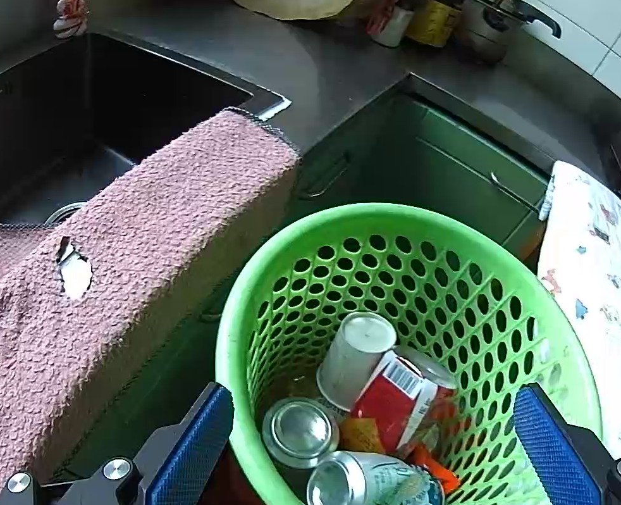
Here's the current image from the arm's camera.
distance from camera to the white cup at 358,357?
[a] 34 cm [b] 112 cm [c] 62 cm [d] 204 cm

[a]

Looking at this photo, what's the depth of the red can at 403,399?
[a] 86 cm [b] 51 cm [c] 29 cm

[c]

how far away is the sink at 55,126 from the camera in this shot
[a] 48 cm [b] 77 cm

[a]

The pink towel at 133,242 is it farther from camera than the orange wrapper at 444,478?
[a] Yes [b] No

[b]

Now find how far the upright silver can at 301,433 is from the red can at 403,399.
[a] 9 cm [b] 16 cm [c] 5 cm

[a]

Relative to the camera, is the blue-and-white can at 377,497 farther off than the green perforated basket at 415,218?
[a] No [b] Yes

[a]

